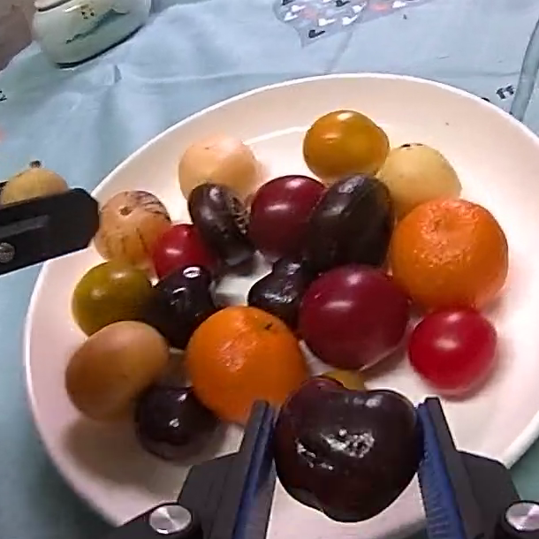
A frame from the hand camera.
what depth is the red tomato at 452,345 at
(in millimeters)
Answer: 184 mm
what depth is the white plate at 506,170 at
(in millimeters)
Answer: 244 mm
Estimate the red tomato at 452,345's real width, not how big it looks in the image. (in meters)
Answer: 0.030 m
